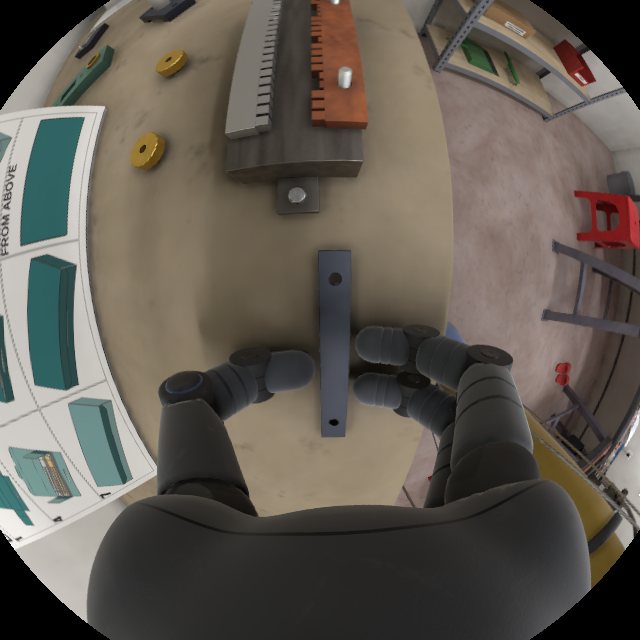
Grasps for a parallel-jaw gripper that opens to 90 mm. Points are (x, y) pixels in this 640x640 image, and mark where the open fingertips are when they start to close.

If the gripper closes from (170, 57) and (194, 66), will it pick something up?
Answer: Yes

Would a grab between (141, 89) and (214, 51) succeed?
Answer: Yes

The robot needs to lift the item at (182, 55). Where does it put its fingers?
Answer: [[153, 85], [199, 49]]

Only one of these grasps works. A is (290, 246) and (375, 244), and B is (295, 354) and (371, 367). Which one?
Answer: B

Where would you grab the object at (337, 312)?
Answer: [[302, 356], [365, 356]]

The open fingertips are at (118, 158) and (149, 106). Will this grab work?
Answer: No

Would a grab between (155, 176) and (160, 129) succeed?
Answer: Yes

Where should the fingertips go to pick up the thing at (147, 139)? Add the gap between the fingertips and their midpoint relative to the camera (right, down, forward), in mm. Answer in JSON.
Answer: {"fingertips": [[137, 183], [171, 125]], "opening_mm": 50, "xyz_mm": [-120, -119, 104]}

